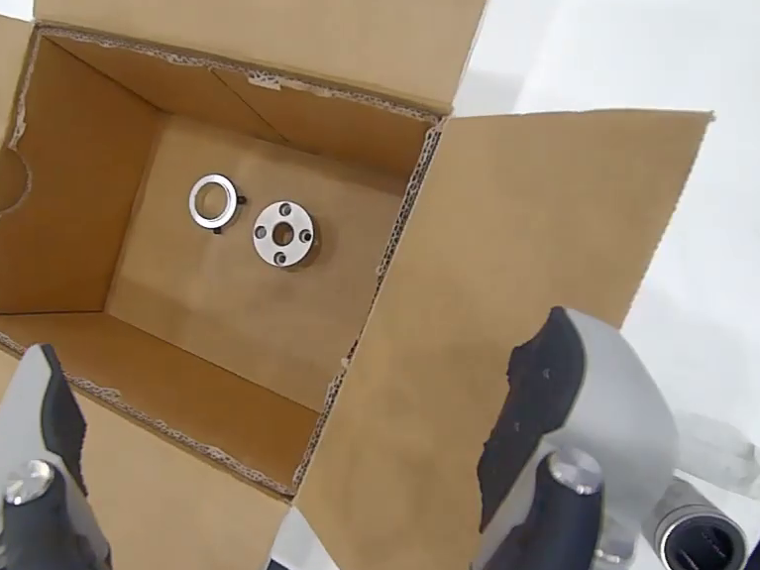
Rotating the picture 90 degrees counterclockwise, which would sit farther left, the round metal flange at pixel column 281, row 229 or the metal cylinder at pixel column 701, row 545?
The round metal flange
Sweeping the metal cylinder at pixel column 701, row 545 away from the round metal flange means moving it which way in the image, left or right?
Right
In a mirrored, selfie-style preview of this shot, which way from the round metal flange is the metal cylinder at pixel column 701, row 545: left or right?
Left
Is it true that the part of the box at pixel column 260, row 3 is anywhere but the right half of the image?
Yes
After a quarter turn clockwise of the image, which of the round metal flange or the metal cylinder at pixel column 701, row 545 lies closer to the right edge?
The round metal flange
